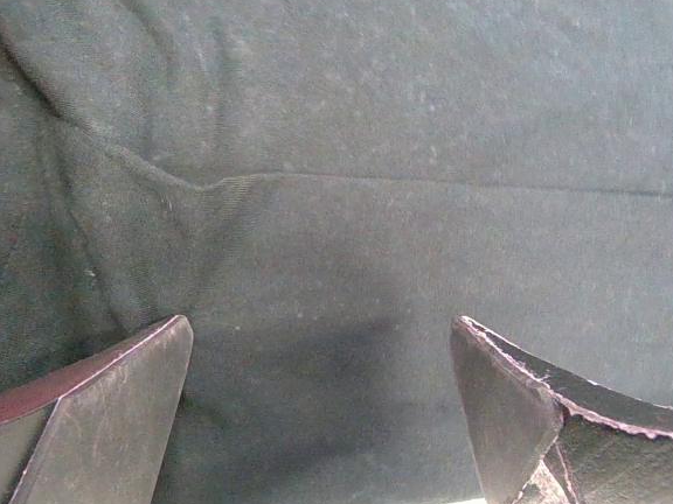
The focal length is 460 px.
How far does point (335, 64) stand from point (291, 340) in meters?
0.102

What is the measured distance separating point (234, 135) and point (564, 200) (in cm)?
14.4

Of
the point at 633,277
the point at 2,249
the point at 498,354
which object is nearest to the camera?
the point at 498,354

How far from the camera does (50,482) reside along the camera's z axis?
0.077 m

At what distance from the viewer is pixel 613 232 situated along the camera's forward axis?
20.7cm

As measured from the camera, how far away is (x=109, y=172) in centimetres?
14.2

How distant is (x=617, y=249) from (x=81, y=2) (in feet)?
0.768

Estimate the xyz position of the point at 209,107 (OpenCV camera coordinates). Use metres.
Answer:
(-0.043, -0.049, 0.155)

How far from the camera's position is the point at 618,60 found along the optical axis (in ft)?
0.679

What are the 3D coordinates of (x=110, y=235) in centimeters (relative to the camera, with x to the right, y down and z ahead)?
(-7.1, -0.5, 14.3)

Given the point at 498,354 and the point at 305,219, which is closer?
the point at 498,354

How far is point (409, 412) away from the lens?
17.7 centimetres

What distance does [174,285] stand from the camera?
15.1cm

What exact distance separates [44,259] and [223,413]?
0.075 meters

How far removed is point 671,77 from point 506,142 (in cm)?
10.3

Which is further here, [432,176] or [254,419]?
[432,176]

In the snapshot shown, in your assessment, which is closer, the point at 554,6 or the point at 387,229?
the point at 387,229

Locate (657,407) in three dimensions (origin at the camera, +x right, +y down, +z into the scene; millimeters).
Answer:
(56, 27, 78)

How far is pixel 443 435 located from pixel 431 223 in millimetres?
86

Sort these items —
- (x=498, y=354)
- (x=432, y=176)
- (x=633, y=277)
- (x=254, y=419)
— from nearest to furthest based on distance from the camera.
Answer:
(x=498, y=354)
(x=254, y=419)
(x=432, y=176)
(x=633, y=277)

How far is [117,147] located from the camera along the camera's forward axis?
0.470 ft

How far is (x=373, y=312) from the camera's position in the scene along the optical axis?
0.564 feet

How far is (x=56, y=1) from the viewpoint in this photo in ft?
0.461
